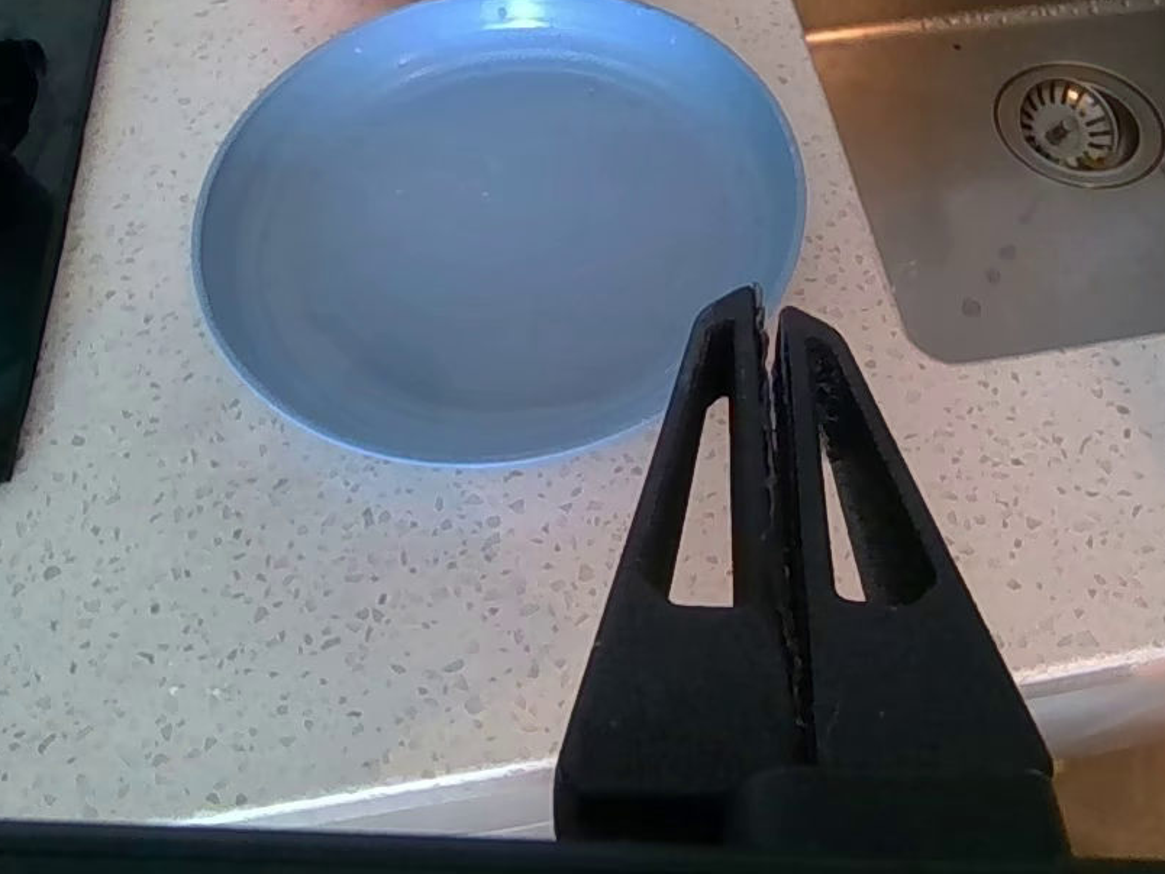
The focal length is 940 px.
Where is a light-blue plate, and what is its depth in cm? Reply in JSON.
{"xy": [507, 180], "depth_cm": 33.5}
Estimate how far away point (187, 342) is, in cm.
30.3
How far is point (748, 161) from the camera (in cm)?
32.0
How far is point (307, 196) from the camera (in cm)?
32.2
